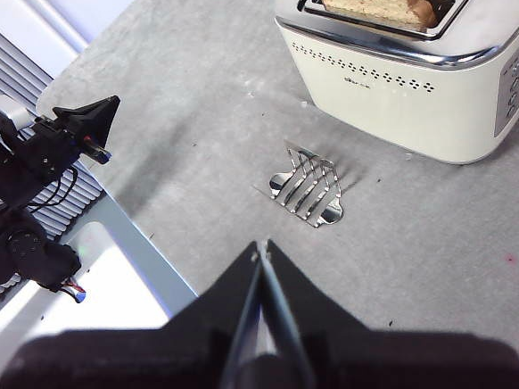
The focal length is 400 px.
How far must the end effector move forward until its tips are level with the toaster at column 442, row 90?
Looks like 0.244 m.
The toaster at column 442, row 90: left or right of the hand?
Hmm, right.
